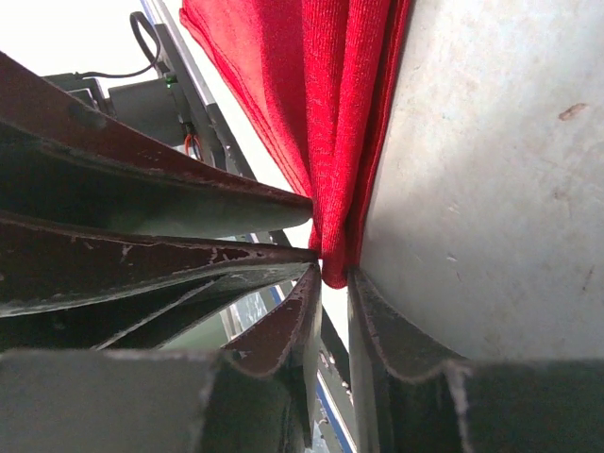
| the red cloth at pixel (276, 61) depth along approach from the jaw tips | 4 cm |
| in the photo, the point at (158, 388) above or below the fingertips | Below |
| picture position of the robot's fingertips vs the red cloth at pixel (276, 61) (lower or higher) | Lower |
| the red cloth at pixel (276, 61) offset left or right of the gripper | Left: 2 cm |
